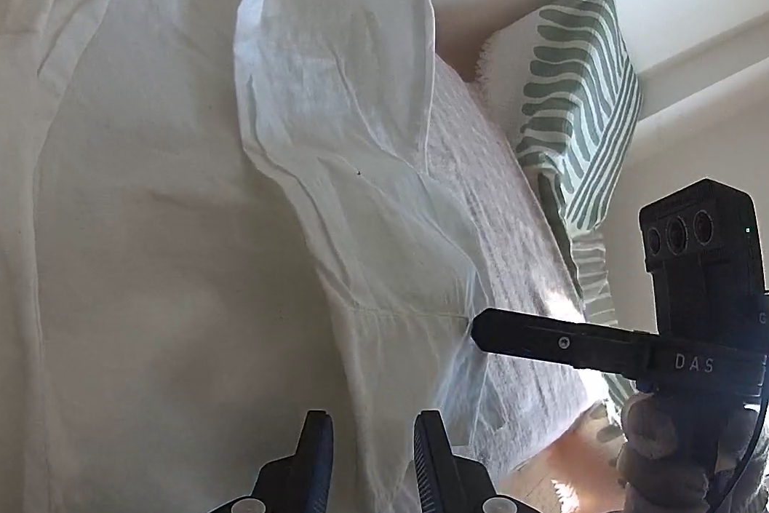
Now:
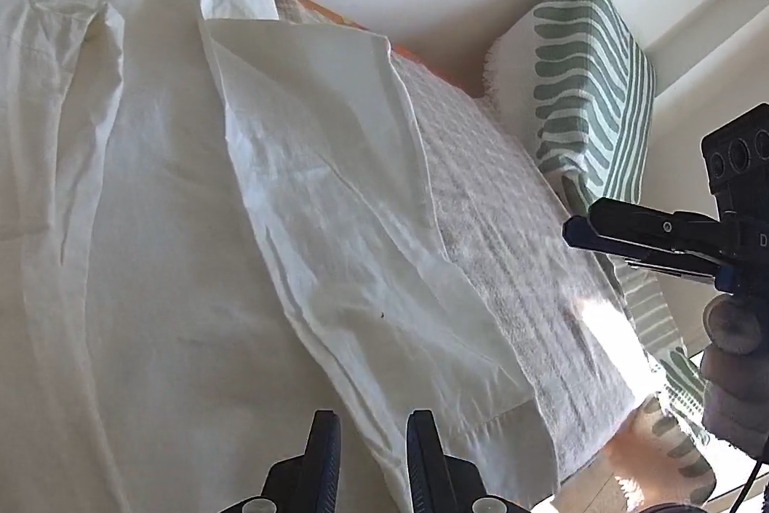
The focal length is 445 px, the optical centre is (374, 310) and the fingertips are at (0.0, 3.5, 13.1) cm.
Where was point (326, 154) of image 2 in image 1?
[337, 46]
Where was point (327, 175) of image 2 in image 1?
[328, 68]
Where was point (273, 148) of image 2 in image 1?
[282, 27]
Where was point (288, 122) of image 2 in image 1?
[307, 8]
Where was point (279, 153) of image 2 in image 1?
[286, 34]
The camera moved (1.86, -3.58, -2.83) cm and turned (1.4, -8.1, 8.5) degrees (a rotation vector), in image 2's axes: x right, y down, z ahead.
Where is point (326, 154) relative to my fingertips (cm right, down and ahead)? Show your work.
Match in image 1: (337, 46)
Lens distortion: too large to triangulate
Depth by eye ≈ 25.8 cm
Right of the camera ≈ -2.9 cm
Down from the camera ≈ -9.5 cm
Offset = (right, down, depth) - fingertips = (-2.9, -9.5, 25.8) - (0.0, 3.5, 13.1) = (-2.9, -13.0, 12.7) cm
Would closing now pinch that exact spot? no
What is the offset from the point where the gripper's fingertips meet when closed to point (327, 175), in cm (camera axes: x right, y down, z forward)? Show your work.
Match in image 1: (328, 68)
Lens distortion: too large to triangulate
Depth by eye ≈ 25.2 cm
Right of the camera ≈ -2.8 cm
Down from the camera ≈ -7.9 cm
Offset = (right, down, depth) - fingertips = (-2.8, -7.9, 25.2) - (0.0, 3.5, 13.1) = (-2.8, -11.4, 12.1) cm
Would closing now pinch that exact spot? no
